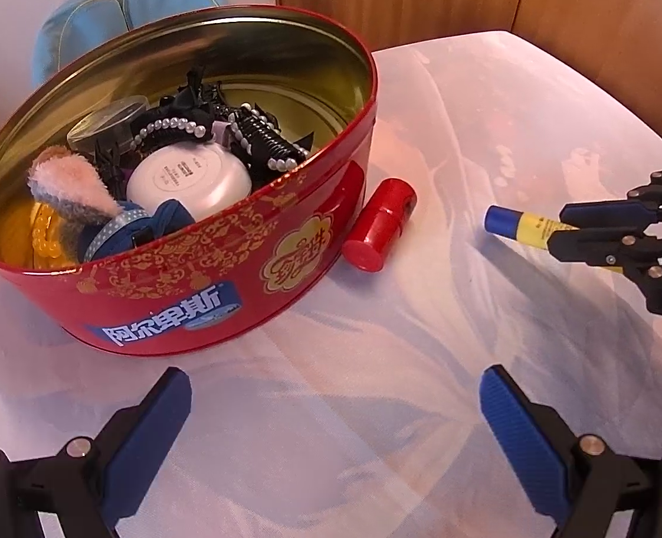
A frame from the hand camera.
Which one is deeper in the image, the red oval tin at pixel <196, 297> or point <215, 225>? The red oval tin at pixel <196, 297> is further.
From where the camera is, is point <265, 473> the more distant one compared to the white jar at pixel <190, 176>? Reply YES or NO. NO
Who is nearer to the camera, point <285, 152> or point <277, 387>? I'd say point <277, 387>.
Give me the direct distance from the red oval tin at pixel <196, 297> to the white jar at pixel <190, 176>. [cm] I'd say 9.3 cm.
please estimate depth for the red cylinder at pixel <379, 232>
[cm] The depth is 18.5 cm.
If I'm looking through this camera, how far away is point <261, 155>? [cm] It's roughly 21.2 cm from the lens.
